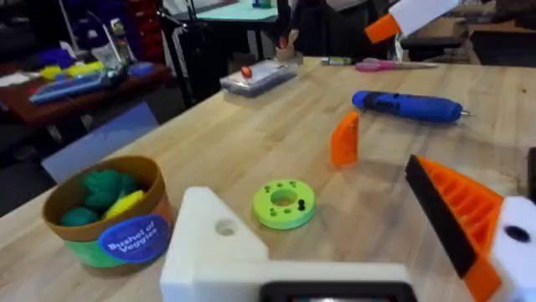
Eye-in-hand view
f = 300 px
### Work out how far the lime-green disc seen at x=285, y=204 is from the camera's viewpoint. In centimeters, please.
43.9 cm

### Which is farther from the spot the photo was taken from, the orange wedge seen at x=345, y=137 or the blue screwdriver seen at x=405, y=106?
The blue screwdriver

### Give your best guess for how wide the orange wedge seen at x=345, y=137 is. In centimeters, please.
4.2 cm

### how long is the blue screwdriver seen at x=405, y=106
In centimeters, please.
20.5 cm

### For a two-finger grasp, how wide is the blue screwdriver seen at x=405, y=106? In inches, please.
1.8 in

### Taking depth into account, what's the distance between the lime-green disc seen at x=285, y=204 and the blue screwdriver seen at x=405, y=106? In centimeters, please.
32.6 cm

